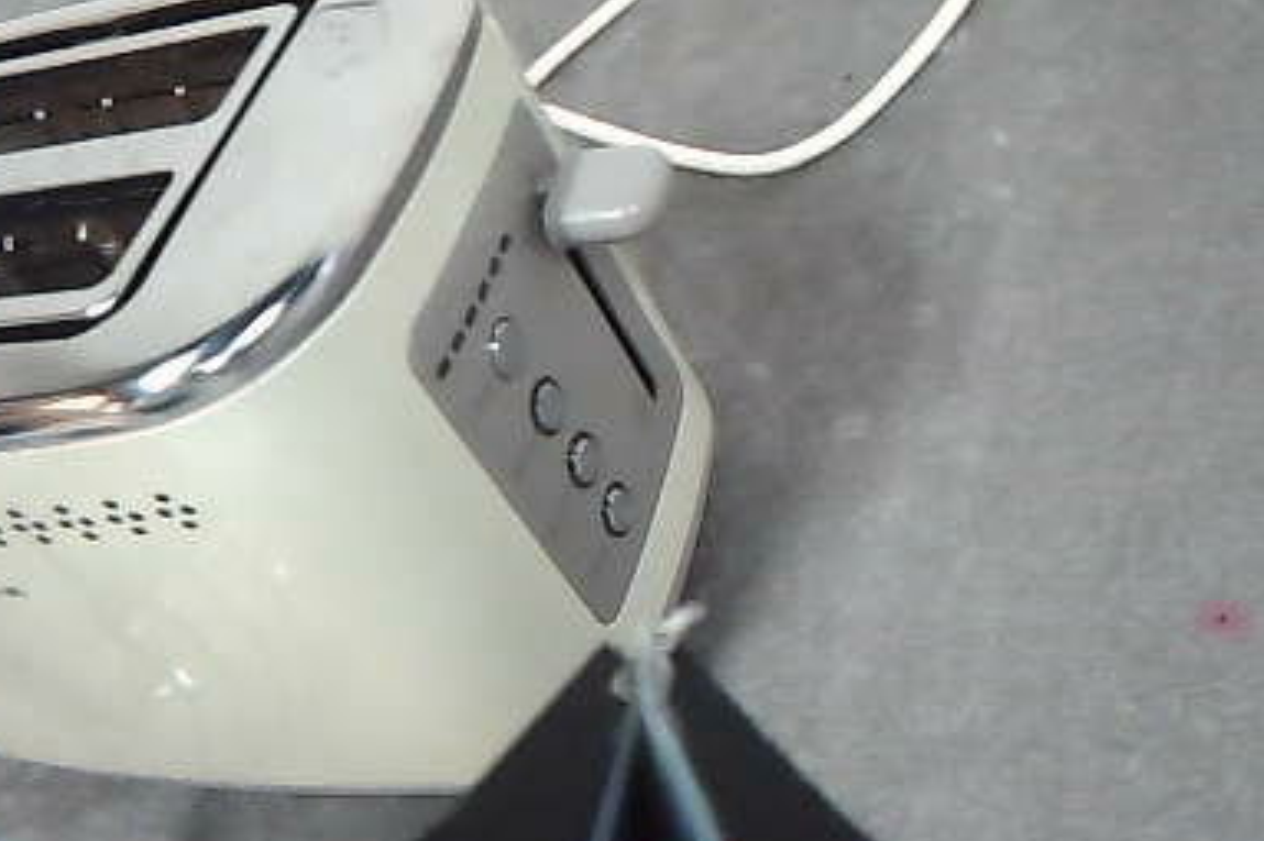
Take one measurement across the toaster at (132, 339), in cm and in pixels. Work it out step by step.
True size ~ 21.3 cm
Edges: (70, 6), (215, 780)
Size in pixels = sqrt((215 - 70)**2 + (780 - 6)**2) = 787 px
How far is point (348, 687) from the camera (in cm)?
34.9
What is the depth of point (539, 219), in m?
0.351
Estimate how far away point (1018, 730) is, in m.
0.367
